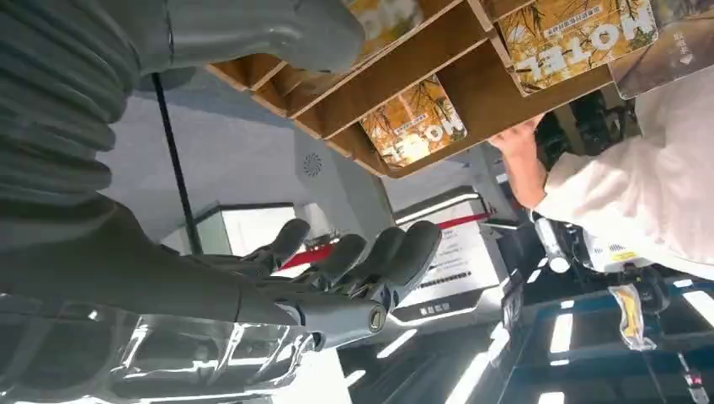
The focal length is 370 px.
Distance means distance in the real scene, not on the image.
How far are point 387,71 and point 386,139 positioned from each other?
0.049m

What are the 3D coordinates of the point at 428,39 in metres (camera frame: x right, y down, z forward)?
(0.039, -0.092, 0.202)

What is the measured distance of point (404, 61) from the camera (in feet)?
0.683

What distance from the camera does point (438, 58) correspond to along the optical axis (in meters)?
0.195

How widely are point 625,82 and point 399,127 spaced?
127 millimetres

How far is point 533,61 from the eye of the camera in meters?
0.188

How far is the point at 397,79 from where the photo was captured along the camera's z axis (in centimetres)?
20.8

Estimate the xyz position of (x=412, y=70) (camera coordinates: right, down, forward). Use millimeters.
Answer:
(31, -75, 203)

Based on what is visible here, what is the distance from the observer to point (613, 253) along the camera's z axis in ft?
5.302

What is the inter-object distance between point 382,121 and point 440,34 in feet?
0.215

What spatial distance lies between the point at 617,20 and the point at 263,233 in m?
3.018

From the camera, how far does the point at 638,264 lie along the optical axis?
1.609m

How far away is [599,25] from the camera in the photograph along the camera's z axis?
6.89 inches

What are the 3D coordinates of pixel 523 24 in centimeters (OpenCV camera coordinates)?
(8.4, -9.1, 18.3)

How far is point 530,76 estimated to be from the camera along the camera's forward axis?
19.1 cm

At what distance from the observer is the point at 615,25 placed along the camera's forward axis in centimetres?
17.4

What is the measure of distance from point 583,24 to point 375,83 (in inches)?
4.30
